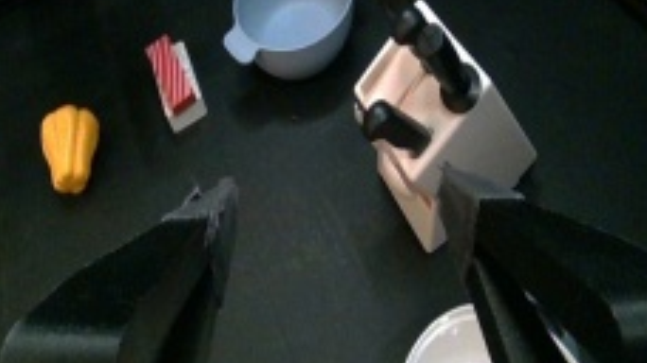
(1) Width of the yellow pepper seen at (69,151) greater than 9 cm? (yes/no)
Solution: no
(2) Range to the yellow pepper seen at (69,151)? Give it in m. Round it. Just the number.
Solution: 0.40
